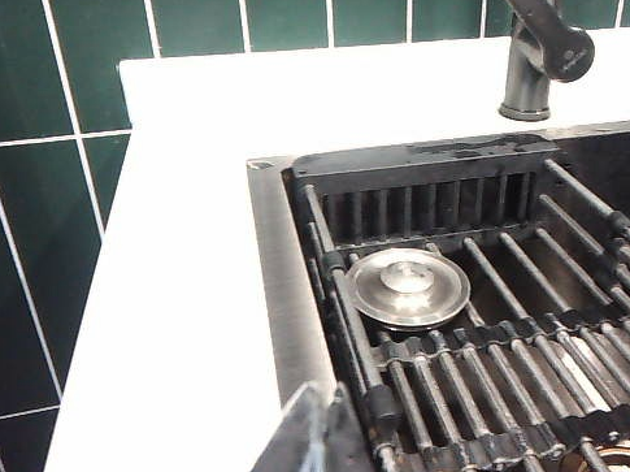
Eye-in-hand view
**After a 40 cm push forward along its pointing axis, is the end effector still shy of the round steel drain cover at pixel 408,286? Return a boolean.**
false

**Is the gripper currently to the right of the round steel drain cover at pixel 408,286, so that it must move left? Return a boolean.**
false

